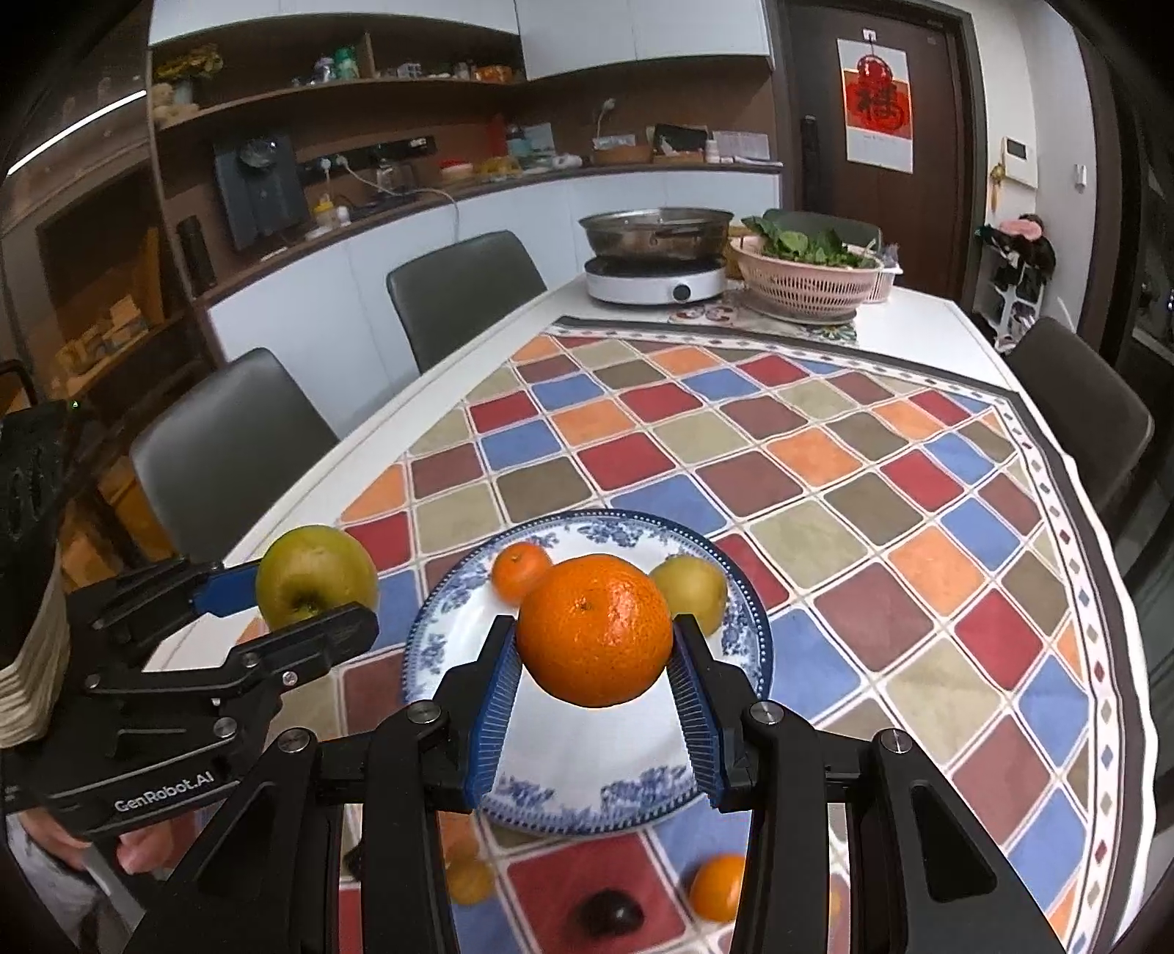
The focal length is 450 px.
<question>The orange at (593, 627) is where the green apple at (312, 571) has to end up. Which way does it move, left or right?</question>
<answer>Right</answer>
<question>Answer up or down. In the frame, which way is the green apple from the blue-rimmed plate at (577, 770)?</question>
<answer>Up</answer>
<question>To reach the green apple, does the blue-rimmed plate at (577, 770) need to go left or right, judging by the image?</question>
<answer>Left</answer>
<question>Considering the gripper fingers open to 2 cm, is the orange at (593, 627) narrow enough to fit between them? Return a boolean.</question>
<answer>False</answer>
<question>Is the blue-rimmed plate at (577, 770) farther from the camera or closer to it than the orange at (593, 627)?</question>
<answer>Farther</answer>
